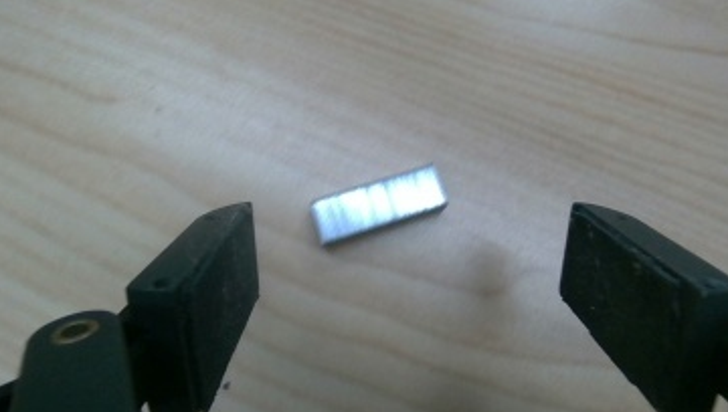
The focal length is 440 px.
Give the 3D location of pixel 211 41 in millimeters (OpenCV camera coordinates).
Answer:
(-48, -52, 139)

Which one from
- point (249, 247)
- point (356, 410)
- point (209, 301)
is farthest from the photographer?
point (356, 410)

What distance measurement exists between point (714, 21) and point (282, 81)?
0.141 meters

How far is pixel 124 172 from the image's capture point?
13.0 cm

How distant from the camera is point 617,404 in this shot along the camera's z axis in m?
0.117

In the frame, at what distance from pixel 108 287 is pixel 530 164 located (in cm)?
12.6

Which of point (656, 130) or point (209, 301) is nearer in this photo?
point (209, 301)

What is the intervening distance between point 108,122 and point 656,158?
16.6 cm

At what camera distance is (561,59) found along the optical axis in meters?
0.137

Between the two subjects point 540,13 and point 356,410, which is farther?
point 540,13

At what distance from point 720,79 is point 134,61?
7.25 inches

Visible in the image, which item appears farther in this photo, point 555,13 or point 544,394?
point 555,13

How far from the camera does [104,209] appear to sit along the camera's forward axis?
0.128 metres

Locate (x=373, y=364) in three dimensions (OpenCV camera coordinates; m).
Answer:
(0.003, 0.043, 0.119)

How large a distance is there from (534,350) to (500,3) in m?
0.108

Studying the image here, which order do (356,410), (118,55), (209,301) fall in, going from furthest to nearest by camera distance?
1. (118,55)
2. (356,410)
3. (209,301)

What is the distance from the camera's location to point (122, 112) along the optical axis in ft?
0.440

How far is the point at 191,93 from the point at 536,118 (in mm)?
106

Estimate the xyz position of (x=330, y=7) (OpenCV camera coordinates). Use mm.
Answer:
(-11, -64, 141)

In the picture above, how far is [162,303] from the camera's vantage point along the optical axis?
0.211ft

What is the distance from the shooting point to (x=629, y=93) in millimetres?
135

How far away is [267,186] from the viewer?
12.9 centimetres

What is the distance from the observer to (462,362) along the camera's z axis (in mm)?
119
